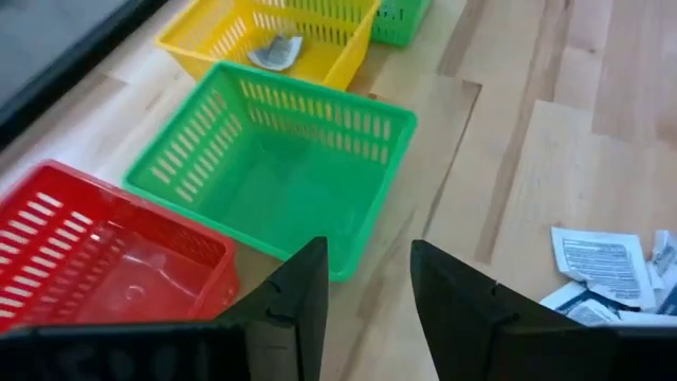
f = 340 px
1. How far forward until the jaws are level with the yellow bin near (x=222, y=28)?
roughly 313 millimeters
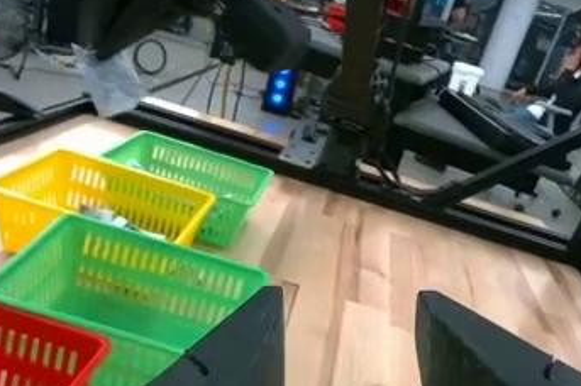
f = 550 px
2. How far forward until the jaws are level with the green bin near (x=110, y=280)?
roughly 276 millimeters
